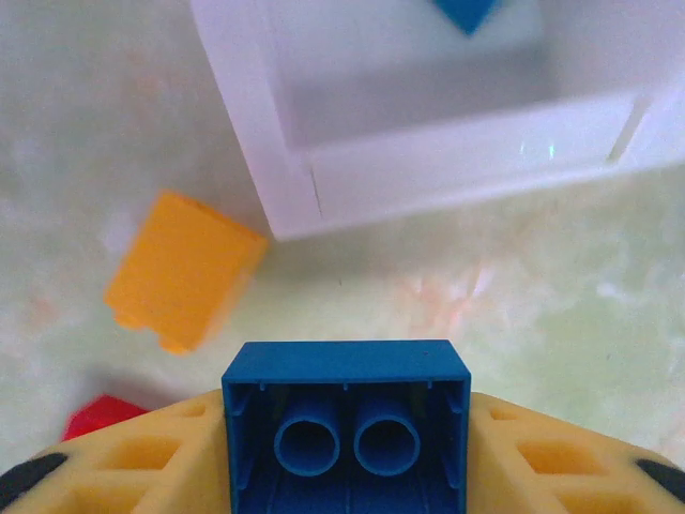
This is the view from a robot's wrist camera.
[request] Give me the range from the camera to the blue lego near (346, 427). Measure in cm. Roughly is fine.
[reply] 9
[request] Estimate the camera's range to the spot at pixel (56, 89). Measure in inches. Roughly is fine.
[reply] 6
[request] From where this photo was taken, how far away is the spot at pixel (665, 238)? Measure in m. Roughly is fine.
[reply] 0.16
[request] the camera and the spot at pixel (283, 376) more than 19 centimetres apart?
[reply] no
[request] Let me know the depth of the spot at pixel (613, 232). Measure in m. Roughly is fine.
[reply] 0.16
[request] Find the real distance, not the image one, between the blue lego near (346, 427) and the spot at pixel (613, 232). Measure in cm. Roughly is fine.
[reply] 13
